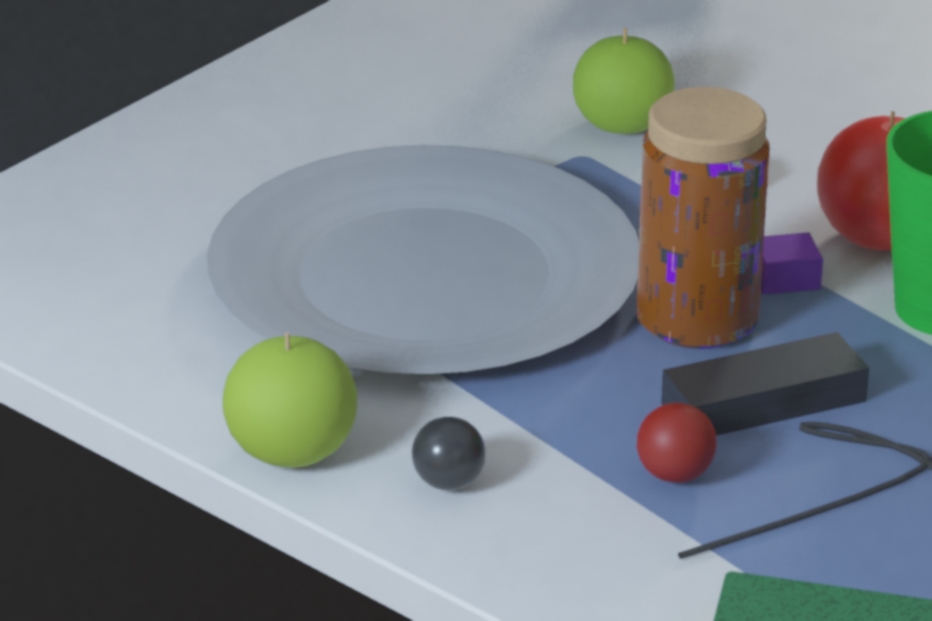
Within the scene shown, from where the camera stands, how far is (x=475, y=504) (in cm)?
156.6

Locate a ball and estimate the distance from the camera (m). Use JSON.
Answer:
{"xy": [449, 453], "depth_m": 1.551}

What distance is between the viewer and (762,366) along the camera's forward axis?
163.5 centimetres

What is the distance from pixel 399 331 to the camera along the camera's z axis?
1.699 metres

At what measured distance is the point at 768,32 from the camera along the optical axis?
6.631ft

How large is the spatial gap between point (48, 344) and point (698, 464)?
1.287 feet

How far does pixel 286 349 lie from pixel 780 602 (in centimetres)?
30.2

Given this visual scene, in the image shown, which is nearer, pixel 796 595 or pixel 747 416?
pixel 796 595

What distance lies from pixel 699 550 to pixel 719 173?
22.2cm

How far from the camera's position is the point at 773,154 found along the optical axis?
6.166 feet

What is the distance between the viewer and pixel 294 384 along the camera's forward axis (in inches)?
61.17

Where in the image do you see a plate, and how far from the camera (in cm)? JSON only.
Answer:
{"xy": [425, 257], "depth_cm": 176.7}

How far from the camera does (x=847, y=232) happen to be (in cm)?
176.0

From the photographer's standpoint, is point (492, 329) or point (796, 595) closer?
point (796, 595)

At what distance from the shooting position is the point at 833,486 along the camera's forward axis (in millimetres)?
1579

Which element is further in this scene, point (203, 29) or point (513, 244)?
point (203, 29)

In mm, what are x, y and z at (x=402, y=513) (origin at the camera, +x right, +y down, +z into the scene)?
(-34, 108, 1559)

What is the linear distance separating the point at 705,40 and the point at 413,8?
0.675 ft

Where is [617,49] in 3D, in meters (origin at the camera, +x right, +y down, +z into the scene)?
(0.096, -0.165, 1.872)
